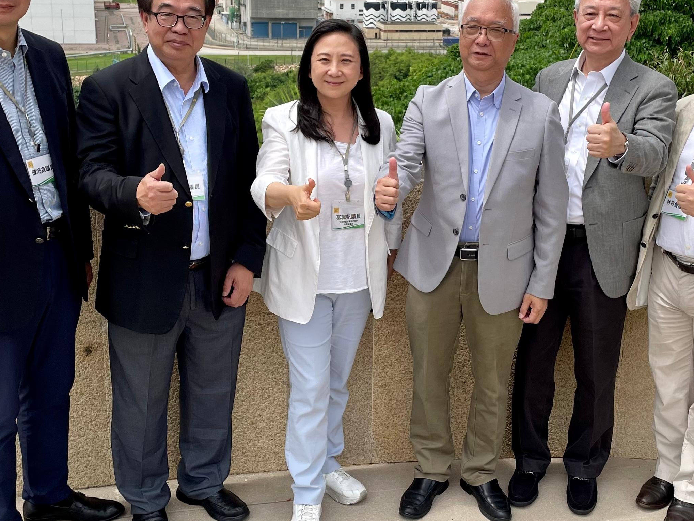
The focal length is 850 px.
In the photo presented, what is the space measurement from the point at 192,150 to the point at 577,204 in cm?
133

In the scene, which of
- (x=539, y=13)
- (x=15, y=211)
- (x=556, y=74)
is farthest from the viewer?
(x=539, y=13)

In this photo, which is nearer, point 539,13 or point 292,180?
point 292,180

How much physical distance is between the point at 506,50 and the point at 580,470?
1.59 m

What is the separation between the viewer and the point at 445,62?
11.3 m

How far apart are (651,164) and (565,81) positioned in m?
0.47

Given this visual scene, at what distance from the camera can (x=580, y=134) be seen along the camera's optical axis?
2.92 meters

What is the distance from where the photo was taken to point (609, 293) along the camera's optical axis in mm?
2923

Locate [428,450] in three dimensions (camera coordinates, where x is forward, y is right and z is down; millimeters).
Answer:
(3207, 308, 703)

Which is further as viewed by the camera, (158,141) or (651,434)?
(651,434)

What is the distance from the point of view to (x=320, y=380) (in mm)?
3041

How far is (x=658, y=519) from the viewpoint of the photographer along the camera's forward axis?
3133 mm

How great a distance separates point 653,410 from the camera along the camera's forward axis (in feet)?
10.8

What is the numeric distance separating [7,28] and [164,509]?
1.69 metres

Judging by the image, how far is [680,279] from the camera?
114 inches

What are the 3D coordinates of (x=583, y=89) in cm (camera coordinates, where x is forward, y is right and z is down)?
(295, 84, -61)

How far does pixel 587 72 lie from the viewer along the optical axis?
2950mm

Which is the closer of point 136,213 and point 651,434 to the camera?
point 136,213

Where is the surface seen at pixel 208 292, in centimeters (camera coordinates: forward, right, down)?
(287, -46, 10)

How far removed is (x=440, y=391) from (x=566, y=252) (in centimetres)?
69

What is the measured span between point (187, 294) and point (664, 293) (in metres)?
1.66

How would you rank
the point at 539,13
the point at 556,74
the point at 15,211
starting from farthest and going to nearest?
1. the point at 539,13
2. the point at 556,74
3. the point at 15,211

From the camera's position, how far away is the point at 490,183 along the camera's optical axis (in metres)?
2.80
